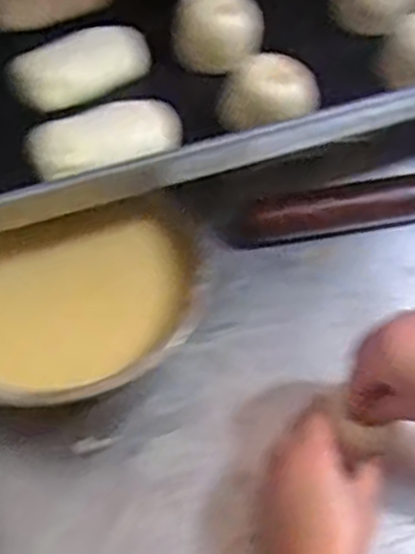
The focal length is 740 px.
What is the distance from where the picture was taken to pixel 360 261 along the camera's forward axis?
26.23 inches

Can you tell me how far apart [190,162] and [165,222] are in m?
0.084

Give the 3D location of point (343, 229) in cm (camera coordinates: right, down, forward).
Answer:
(12.3, -4.2, 67.3)

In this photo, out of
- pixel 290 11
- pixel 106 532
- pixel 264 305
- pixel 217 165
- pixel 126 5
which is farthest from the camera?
pixel 126 5

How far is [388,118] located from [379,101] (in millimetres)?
30

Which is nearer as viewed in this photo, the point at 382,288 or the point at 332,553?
the point at 332,553

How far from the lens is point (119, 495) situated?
523 millimetres

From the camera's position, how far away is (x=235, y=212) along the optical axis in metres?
0.663

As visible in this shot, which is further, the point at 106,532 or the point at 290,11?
the point at 290,11

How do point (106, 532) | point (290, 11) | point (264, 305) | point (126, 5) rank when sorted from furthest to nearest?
point (126, 5) > point (290, 11) > point (264, 305) > point (106, 532)

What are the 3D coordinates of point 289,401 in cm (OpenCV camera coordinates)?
(6.4, 9.7, 57.1)

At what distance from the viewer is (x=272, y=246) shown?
665mm

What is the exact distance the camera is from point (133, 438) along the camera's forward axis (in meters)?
0.564

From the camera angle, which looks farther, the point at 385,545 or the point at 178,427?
the point at 178,427

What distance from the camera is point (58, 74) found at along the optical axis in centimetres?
60.9

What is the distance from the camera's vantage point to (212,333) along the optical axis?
1.994 ft

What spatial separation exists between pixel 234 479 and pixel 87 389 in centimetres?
12.8

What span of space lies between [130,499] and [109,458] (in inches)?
1.65

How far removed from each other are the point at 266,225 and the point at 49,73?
21.6 cm

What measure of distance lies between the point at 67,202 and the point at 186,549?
0.271 m

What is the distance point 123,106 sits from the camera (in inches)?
23.01

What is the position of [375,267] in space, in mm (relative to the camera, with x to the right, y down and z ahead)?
(151, -8, 665)

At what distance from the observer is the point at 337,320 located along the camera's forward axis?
2.098 feet
